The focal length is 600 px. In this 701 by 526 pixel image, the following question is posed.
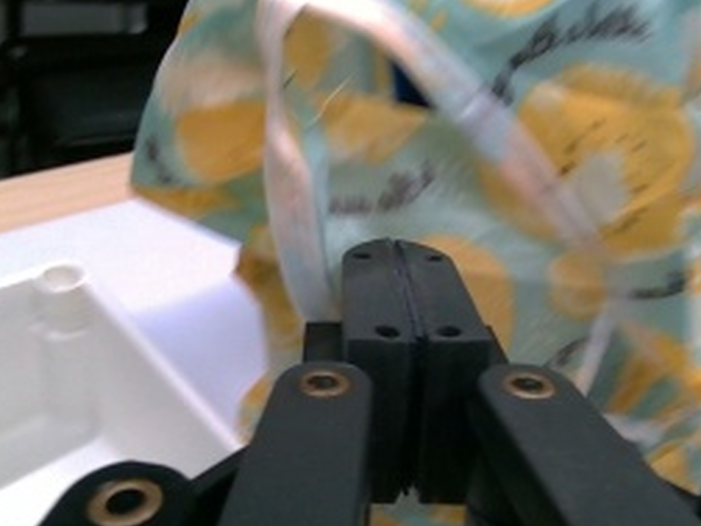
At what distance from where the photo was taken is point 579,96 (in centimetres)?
14.3

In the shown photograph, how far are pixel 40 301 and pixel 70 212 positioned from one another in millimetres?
199

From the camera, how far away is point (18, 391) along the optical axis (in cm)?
25.7

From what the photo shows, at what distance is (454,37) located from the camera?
129 mm

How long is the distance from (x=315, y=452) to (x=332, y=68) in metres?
0.085

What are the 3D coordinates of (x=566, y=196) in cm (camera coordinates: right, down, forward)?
(4.8, -1.5, 13.4)

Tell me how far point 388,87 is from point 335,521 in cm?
9.5

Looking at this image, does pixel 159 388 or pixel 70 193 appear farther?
pixel 70 193

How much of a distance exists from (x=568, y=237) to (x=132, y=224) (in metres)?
0.341

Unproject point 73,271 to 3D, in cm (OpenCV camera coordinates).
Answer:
(-11.4, 0.4, 24.6)

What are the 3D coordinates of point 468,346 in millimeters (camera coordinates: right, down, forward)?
(16, 12, 83)

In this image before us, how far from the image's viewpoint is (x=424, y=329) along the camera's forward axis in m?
0.087

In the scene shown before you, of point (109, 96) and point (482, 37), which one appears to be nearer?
point (482, 37)

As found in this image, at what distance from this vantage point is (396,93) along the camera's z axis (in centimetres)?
12.7

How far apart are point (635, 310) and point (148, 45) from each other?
1250 millimetres

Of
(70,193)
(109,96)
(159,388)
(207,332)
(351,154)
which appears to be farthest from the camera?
(109,96)

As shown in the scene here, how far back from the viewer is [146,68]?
113.9cm

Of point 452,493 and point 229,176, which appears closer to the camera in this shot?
point 452,493

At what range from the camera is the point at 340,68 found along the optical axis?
123mm

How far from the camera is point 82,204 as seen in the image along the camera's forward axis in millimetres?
433

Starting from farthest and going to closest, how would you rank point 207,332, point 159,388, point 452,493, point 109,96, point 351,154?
point 109,96
point 207,332
point 159,388
point 351,154
point 452,493

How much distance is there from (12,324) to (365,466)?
22.7 cm

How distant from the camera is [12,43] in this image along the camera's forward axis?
35.20 inches
